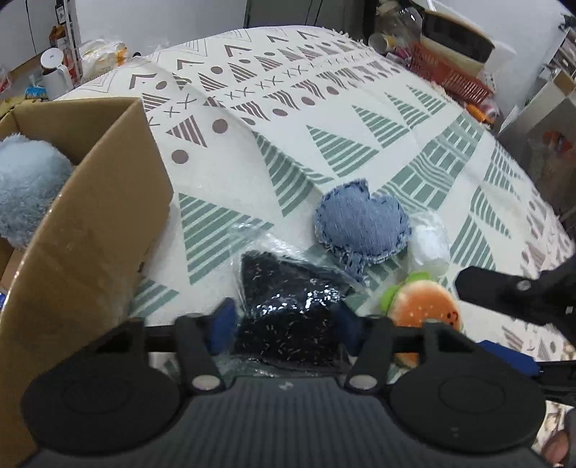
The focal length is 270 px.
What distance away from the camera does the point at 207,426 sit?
4.4 cm

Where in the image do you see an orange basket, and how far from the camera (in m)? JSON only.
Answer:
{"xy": [450, 75], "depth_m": 0.360}

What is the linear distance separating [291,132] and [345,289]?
6.61 inches

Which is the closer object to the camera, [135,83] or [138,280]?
[138,280]

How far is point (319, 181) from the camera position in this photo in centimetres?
20.0

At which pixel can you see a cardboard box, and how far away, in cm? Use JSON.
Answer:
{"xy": [93, 230], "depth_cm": 9.2}

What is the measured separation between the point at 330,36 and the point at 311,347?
1.734ft

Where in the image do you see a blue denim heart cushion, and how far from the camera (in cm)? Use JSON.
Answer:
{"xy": [362, 225], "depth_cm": 15.8}

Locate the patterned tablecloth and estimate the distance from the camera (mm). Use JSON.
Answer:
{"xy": [324, 119], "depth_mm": 264}

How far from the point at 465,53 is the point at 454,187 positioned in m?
0.332

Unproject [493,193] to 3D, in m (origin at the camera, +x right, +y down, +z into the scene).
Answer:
(0.257, -0.057, 0.252)

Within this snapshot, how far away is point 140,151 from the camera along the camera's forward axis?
11.5 centimetres

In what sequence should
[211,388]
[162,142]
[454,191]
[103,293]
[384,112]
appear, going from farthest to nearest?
[384,112]
[454,191]
[162,142]
[103,293]
[211,388]

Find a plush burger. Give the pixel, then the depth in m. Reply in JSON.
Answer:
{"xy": [421, 306], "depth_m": 0.133}

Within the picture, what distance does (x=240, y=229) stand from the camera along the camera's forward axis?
183 millimetres

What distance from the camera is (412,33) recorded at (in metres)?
0.449

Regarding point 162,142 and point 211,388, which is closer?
point 211,388

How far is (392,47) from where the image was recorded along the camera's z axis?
0.504 meters

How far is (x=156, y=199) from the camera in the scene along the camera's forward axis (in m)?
0.142

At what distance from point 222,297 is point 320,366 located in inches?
2.78

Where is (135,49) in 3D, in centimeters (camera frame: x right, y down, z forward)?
(-67.5, -86.4, 84.1)

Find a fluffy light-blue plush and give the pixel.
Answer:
[25, 191]

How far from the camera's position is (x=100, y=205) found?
0.307 ft
